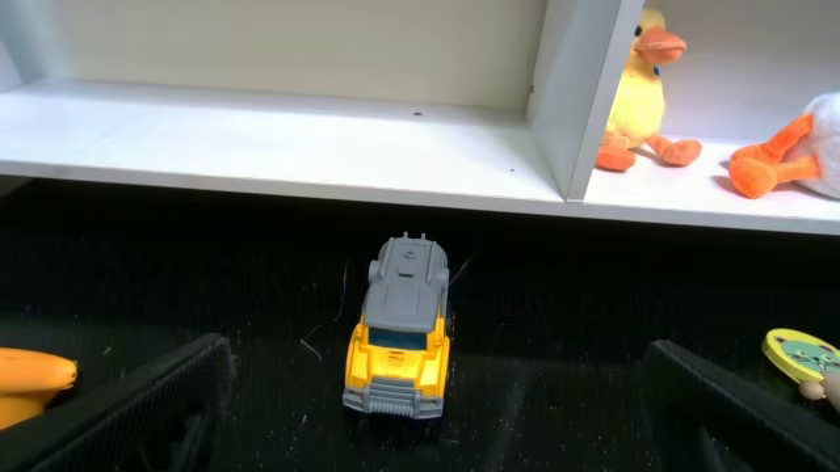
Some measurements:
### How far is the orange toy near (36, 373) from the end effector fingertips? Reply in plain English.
Distance from the claw tips to the orange toy near (36, 373) is estimated at 26.0 cm.

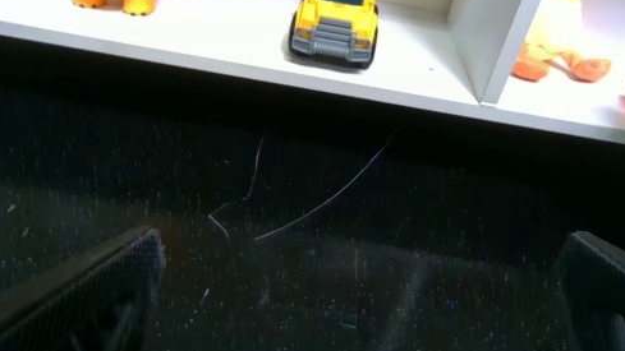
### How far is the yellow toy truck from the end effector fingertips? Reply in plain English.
Distance from the claw tips to the yellow toy truck is estimated at 21.2 cm.

